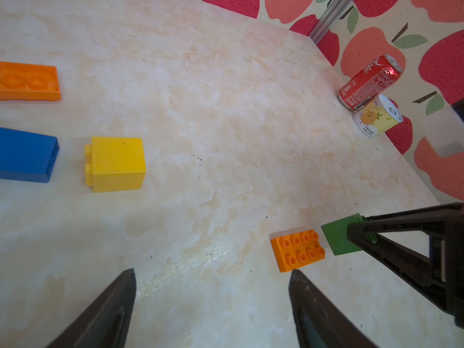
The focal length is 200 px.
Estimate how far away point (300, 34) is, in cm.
65.6
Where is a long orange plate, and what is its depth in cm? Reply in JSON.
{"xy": [5, 78], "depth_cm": 17.1}
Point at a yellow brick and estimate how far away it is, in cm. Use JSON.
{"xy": [115, 163], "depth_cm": 15.7}
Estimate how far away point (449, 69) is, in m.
0.492
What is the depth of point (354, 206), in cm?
32.5
